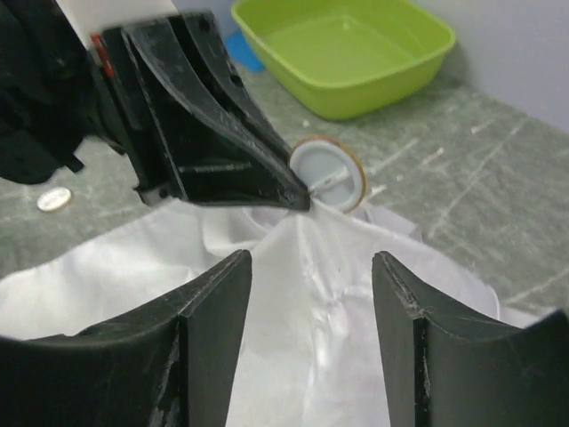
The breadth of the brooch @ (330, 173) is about 42 mm.
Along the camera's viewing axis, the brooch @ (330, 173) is 191 mm out.
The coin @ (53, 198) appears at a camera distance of 510 mm.
